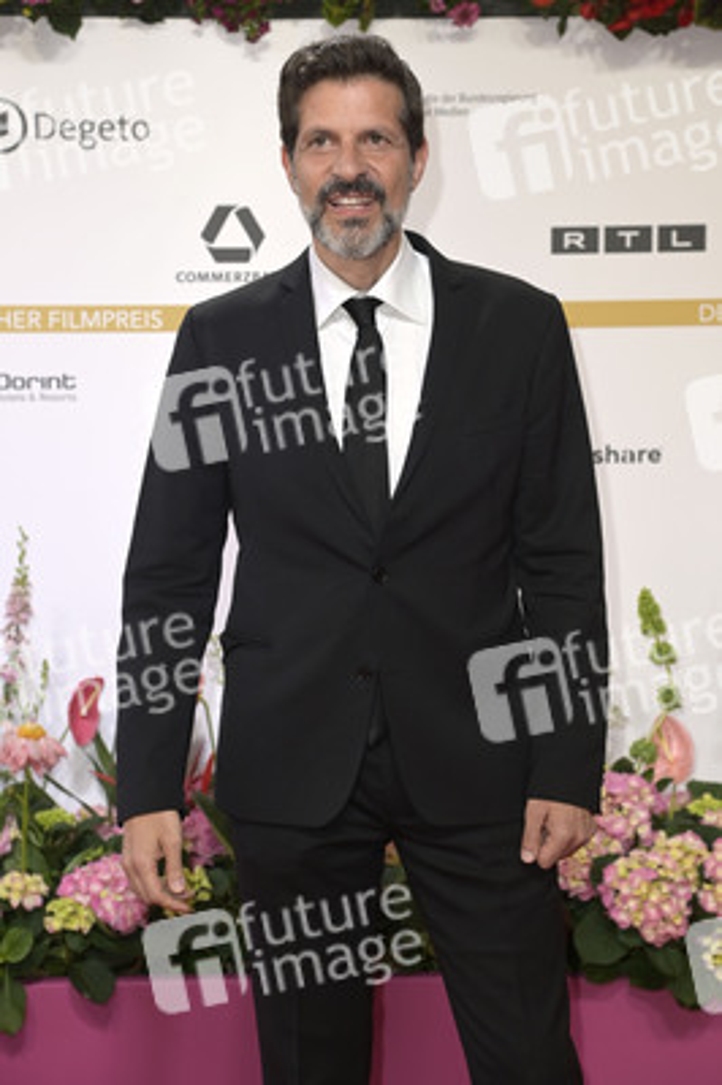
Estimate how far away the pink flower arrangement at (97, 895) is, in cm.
320.0
